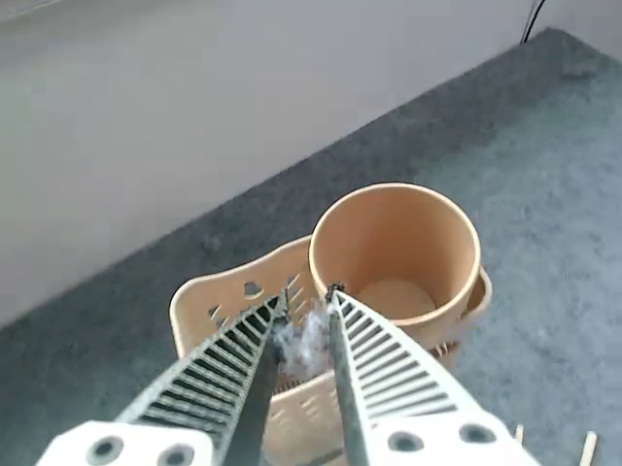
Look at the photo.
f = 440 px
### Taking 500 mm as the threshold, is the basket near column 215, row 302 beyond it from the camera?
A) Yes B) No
B)

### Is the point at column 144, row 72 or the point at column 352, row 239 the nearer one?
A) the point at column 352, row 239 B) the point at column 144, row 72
A)

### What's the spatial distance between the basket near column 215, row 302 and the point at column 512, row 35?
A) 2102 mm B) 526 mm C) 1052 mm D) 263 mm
B)

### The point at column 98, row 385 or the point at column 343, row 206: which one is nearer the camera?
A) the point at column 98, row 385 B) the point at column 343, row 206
B)

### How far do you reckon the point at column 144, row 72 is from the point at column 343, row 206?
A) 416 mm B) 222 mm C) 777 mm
B)

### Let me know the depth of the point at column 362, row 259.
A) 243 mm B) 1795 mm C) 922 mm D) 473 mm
A)

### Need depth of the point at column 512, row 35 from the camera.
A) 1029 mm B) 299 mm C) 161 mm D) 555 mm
D)

